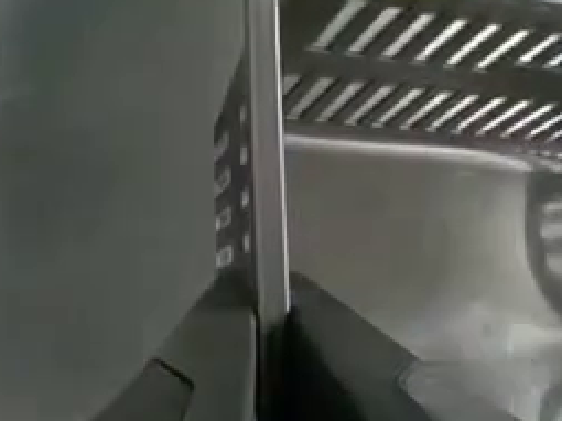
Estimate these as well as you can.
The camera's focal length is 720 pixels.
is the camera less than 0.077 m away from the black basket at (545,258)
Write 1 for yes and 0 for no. 0
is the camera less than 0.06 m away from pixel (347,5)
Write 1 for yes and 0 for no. 0
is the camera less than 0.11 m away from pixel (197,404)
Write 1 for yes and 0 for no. 1
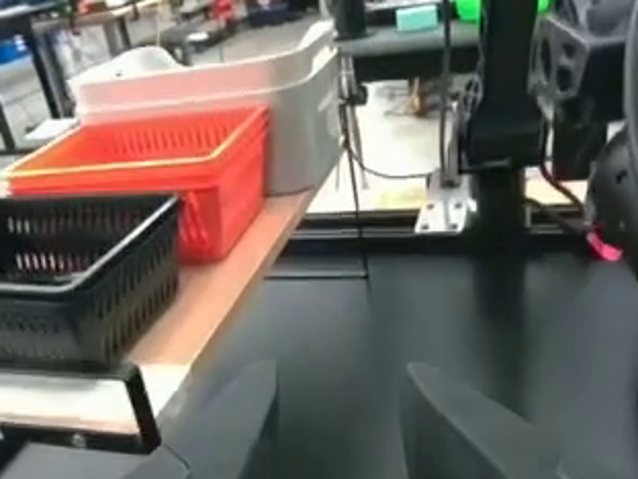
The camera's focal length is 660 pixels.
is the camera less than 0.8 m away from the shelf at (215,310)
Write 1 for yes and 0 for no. 1
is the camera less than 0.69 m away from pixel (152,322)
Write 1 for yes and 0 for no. 1
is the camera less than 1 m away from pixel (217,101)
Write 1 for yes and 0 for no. 1
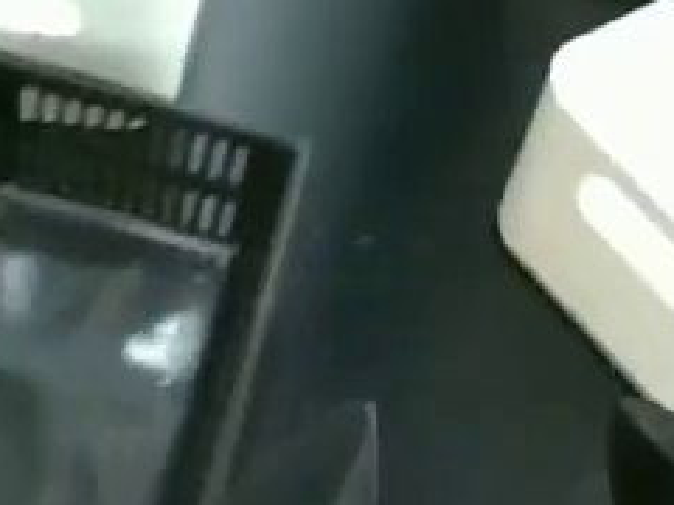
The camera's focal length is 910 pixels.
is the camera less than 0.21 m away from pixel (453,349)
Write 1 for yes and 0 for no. 0
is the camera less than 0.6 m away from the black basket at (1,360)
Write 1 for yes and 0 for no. 1
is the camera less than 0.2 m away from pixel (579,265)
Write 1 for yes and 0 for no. 0
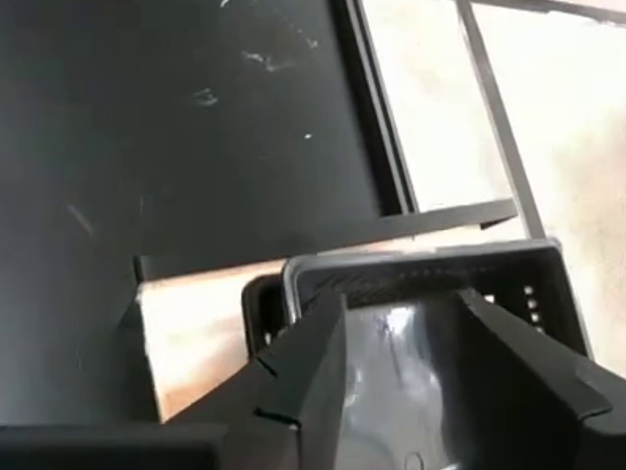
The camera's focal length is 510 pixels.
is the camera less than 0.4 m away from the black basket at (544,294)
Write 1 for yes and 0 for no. 1
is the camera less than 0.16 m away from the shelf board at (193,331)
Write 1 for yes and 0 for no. 0
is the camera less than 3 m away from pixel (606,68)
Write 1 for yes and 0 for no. 1
